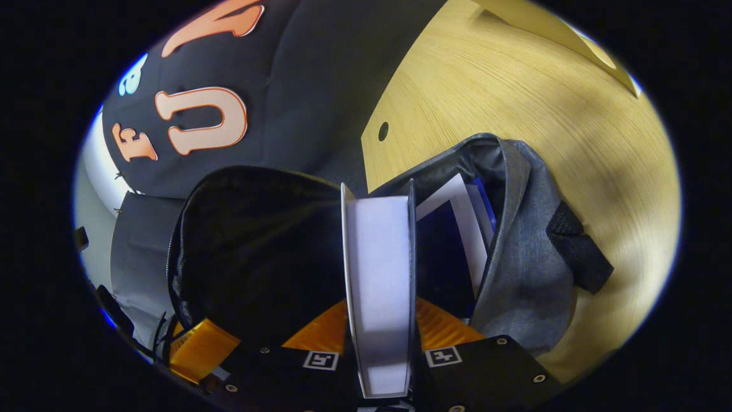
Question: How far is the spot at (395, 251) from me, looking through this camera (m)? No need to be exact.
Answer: Around 0.10 meters.

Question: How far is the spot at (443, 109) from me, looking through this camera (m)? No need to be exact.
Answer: Around 0.28 meters.

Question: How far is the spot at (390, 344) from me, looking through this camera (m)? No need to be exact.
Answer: Around 0.09 meters.

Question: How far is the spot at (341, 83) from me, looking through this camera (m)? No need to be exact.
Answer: Around 0.46 meters.

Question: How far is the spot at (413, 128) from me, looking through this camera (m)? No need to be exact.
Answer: Around 0.37 meters.

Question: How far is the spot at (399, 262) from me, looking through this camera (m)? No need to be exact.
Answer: Around 0.10 meters.

